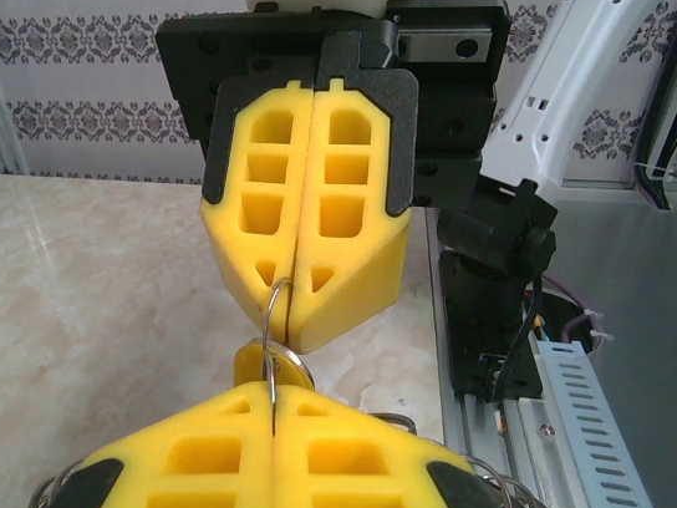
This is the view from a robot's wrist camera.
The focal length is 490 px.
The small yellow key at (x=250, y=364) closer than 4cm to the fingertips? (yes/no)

yes

